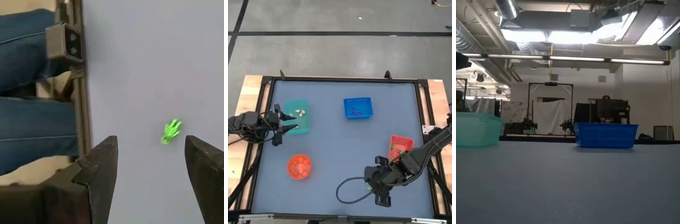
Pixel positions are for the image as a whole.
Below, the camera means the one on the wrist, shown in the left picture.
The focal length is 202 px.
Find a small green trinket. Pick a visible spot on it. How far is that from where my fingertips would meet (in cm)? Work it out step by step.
Where the fingertips would meet: pixel (153, 145), depth ~ 10.9 cm
Small green trinket: pixel (172, 131), depth ~ 26.1 cm
Forward = object depth - fingertip depth = 26.1 - 10.9 = 15.2 cm
Right of the fingertips ~ 3.9 cm
Down from the fingertips ~ 0.7 cm
Straight-line distance = sqrt(forward**2 + right**2 + down**2) = sqrt(15.2**2 + 3.9**2 + 0.7**2) = 15.7 cm
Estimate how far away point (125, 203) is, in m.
0.287
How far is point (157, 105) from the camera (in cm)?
27.4
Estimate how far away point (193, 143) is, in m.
0.094
